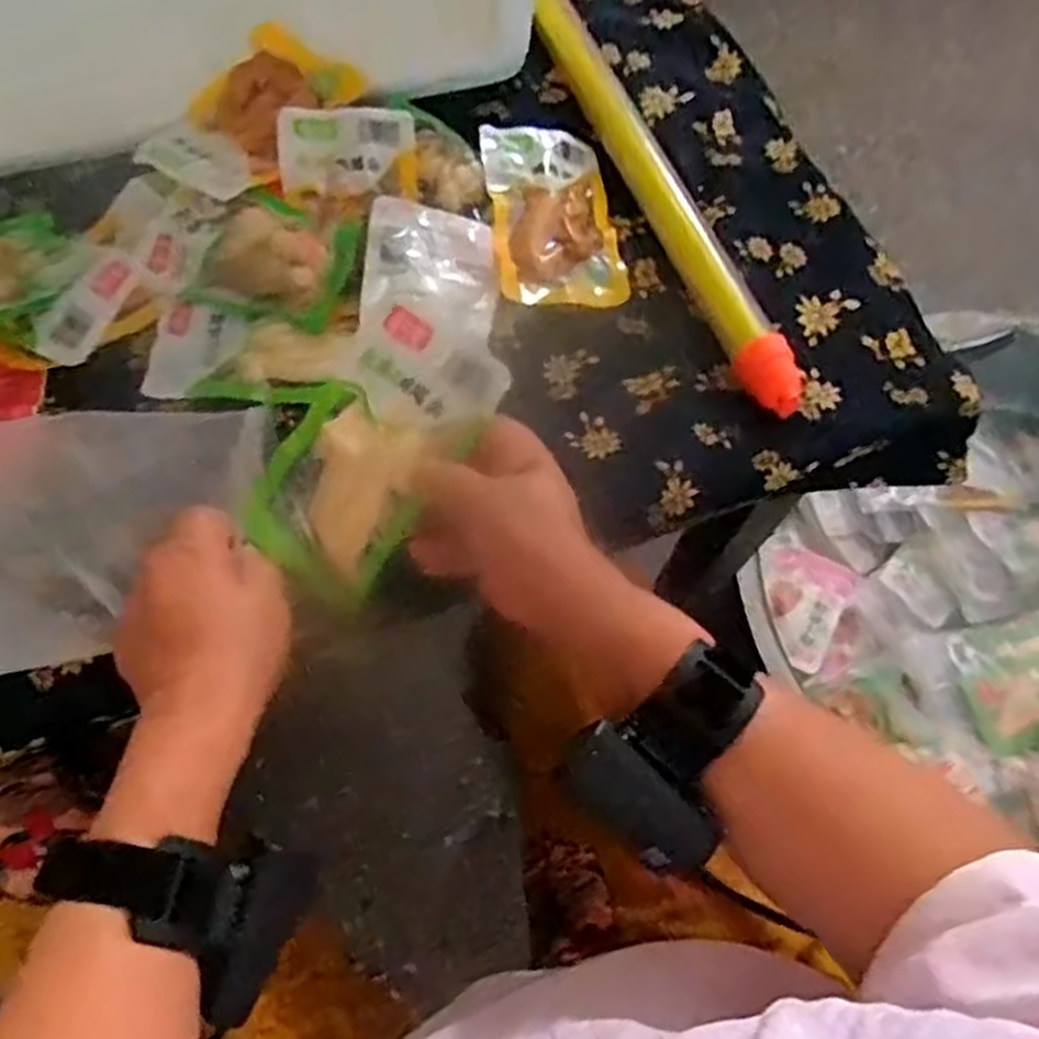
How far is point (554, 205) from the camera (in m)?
0.522
